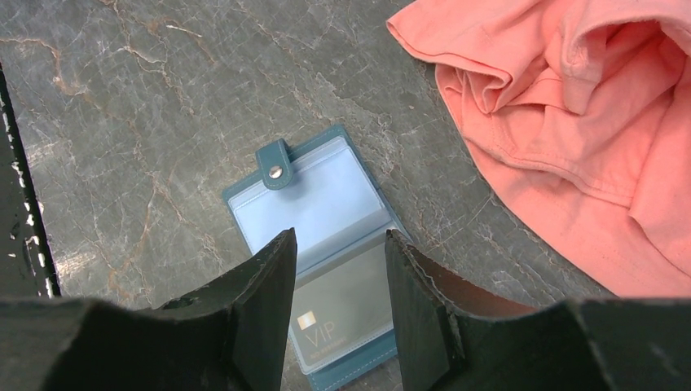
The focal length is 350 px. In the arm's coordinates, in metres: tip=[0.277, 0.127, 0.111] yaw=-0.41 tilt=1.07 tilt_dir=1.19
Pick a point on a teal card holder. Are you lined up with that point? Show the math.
Teal card holder: at (313, 193)
Spot straight below the gripper: (349, 245)
Offset right in the image ≈ -0.025 m
Offset up in the image ≈ 0.036 m
Image right, in the arm's axes = (cos(yaw), sin(yaw)) = (cos(-0.41), sin(-0.41)) = (0.917, -0.399)
Image up, in the arm's axes = (-sin(yaw), cos(yaw)) = (0.399, 0.917)
Move = offset right × image right + offset up × image up = -0.025 × (0.917, -0.399) + 0.036 × (0.399, 0.917) = (-0.009, 0.043) m
Target = tip + move = (0.277, 0.127) + (-0.009, 0.043) = (0.268, 0.170) m
Distance to move = √((-0.009)² + 0.043²) = 0.044 m
Lined up (within 0.02 m)? 0.044 ≥ 0.02, so no
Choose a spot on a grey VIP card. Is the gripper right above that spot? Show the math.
Grey VIP card: at (341, 301)
Spot straight below the gripper: (349, 245)
Offset right in the image ≈ -0.006 m
Offset up in the image ≈ -0.037 m
Image right, in the arm's axes = (cos(yaw), sin(yaw)) = (cos(-0.41), sin(-0.41)) = (0.917, -0.399)
Image up, in the arm's axes = (-sin(yaw), cos(yaw)) = (0.399, 0.917)
Move = offset right × image right + offset up × image up = -0.006 × (0.917, -0.399) + (-0.037) × (0.399, 0.917) = (-0.020, -0.032) m
Target = tip + move = (0.277, 0.127) + (-0.020, -0.032) = (0.257, 0.095) m
Distance to move = √((-0.020)² + (-0.032)²) = 0.038 m
Lined up (within 0.02 m)? 0.038 ≥ 0.02, so no
